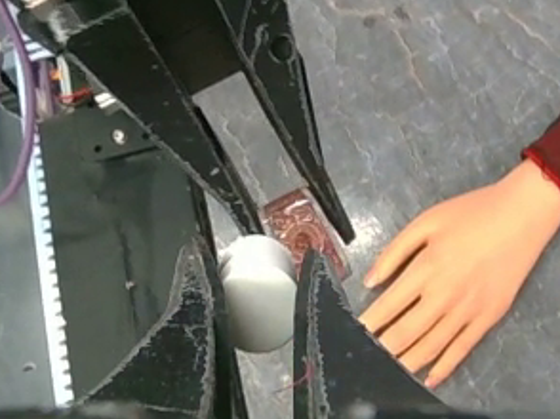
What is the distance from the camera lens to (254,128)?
58.3 centimetres

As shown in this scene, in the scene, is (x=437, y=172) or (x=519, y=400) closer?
(x=519, y=400)

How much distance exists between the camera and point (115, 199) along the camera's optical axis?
0.581 m

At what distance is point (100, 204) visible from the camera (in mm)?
582

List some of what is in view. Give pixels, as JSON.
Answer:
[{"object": "round white cap", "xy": [260, 288]}, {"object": "nails", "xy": [408, 345]}]

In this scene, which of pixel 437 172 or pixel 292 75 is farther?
pixel 437 172

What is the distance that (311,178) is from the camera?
25.2cm

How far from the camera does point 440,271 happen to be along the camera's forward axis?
19.65 inches

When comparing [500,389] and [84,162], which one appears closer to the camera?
[500,389]

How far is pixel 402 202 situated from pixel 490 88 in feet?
0.372

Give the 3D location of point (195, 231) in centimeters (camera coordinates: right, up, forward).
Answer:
(-6.4, -1.6, 56.6)

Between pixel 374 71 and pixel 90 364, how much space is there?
308mm

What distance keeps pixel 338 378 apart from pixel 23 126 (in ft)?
1.884

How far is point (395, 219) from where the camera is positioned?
1.800 feet

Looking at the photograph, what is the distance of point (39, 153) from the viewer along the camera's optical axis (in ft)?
1.979

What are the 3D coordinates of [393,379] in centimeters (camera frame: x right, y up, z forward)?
(1.3, -2.0, 8.7)

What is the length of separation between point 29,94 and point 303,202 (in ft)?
1.406

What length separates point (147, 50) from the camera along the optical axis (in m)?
0.211
